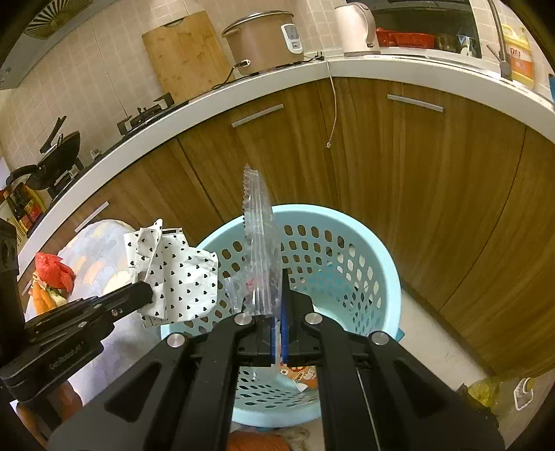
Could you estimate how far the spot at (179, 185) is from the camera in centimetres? approx. 48.5 centimetres
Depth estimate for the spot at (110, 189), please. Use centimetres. approx. 39.4 centimetres
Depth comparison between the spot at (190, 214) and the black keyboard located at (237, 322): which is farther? not found
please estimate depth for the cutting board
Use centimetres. approx. 65.6 centimetres
